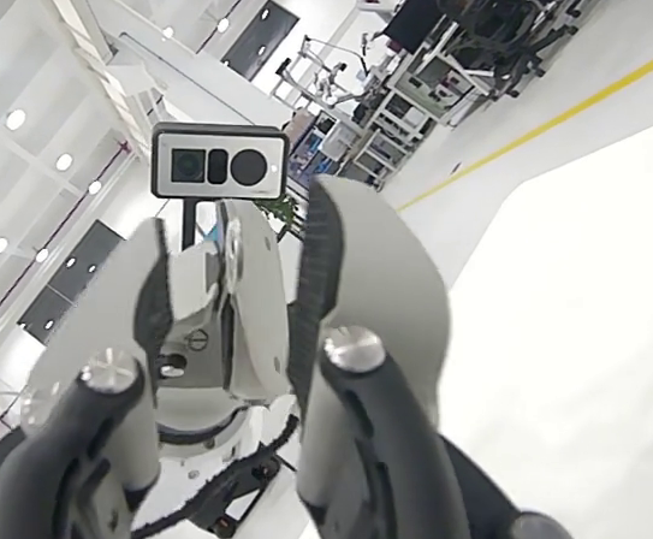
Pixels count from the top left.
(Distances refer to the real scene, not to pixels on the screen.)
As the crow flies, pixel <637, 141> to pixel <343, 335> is 51.0 cm.
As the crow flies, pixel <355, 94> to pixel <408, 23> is 154.9 cm.
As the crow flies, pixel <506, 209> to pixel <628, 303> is 31.6 cm.
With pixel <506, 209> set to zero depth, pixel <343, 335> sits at -62.0 cm.
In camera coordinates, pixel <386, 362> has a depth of 8.8 cm.
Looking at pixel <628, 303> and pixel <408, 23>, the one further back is pixel <408, 23>.
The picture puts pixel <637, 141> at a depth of 52.2 cm.
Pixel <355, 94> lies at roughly 623.1 cm from the camera.
